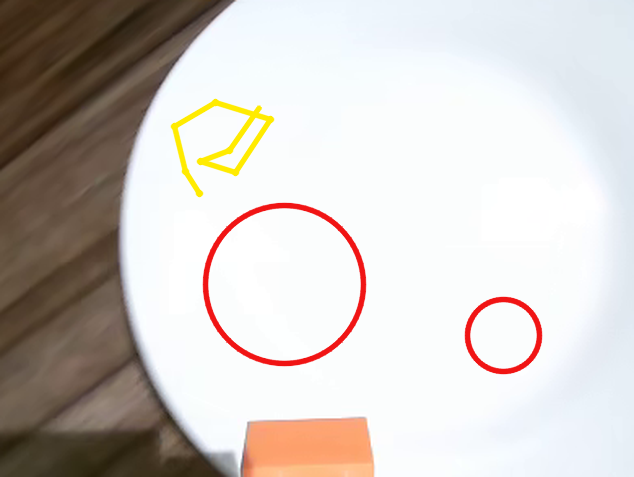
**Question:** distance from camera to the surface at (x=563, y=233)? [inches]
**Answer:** 7.1 inches

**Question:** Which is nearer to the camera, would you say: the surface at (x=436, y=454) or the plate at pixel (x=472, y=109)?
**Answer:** the surface at (x=436, y=454)

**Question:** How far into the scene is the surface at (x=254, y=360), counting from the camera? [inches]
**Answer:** 6.6 inches

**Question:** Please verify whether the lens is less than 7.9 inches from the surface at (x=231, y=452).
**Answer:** yep

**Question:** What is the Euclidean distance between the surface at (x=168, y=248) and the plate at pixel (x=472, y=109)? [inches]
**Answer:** 4.2 inches

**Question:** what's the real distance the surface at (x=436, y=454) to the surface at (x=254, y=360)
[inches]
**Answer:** 2.4 inches

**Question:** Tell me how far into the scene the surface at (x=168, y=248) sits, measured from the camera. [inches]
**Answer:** 6.8 inches

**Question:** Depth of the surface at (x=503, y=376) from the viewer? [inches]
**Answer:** 6.6 inches

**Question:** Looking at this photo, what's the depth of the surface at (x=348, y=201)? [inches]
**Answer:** 7.4 inches

